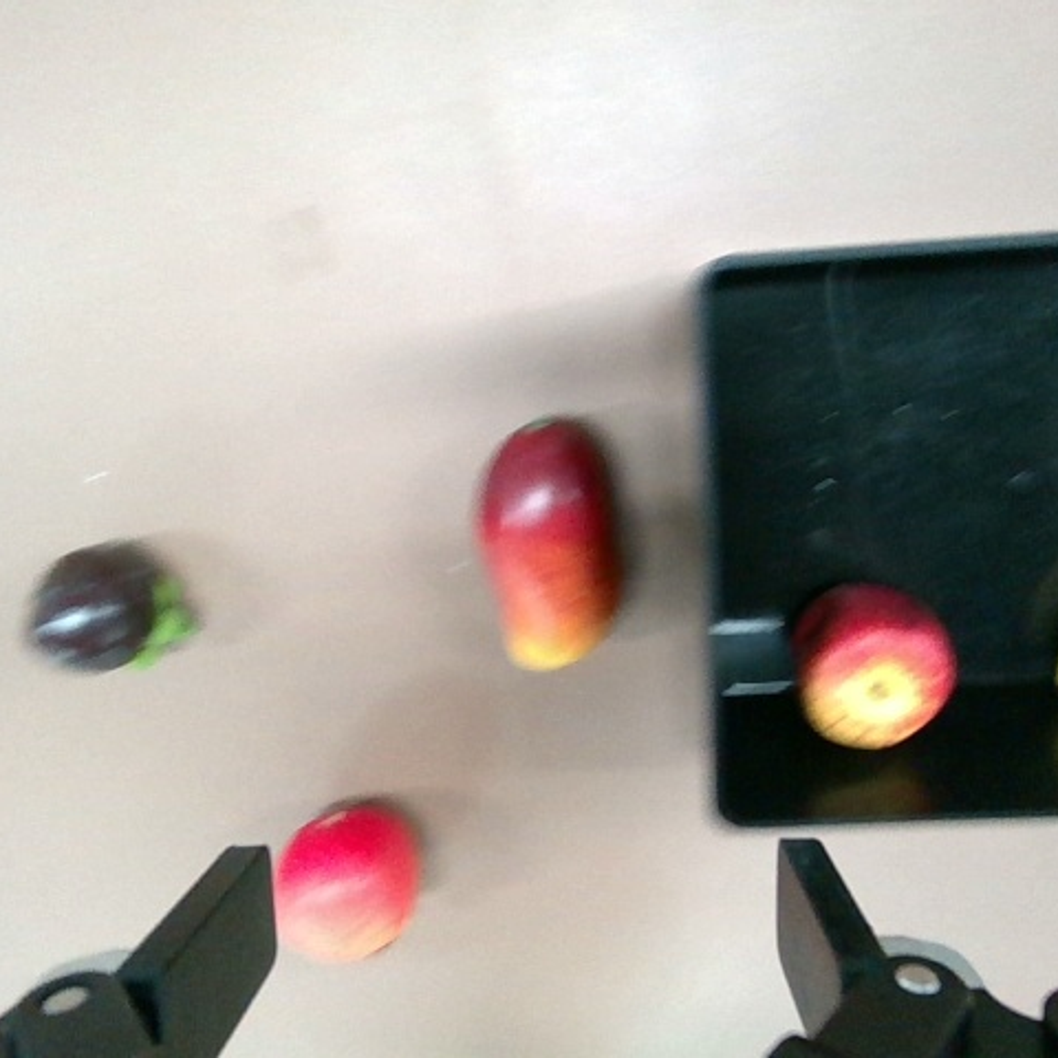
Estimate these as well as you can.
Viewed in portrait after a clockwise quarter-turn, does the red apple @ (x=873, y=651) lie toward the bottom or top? bottom
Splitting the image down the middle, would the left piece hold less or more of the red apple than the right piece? less
